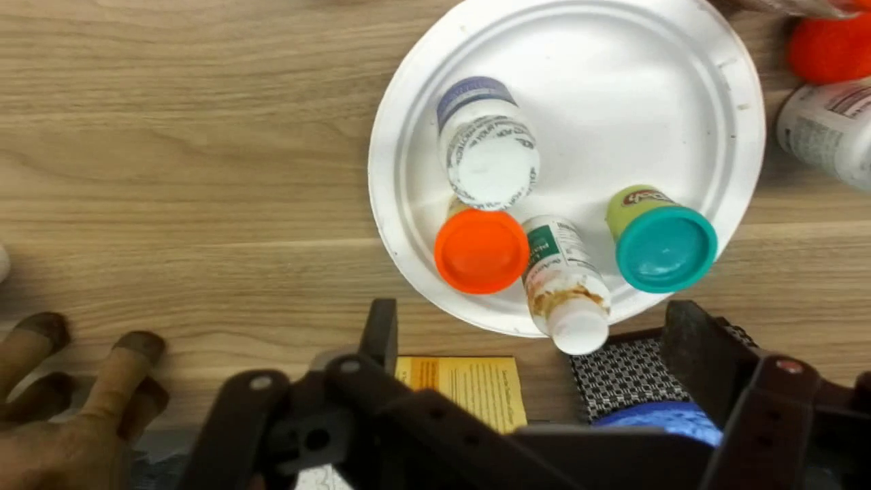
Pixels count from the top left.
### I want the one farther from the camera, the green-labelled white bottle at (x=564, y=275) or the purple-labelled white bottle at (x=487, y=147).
green-labelled white bottle

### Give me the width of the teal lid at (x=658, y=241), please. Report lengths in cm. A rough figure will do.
5

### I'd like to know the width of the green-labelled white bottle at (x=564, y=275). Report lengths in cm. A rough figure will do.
4

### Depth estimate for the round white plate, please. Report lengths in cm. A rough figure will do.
28

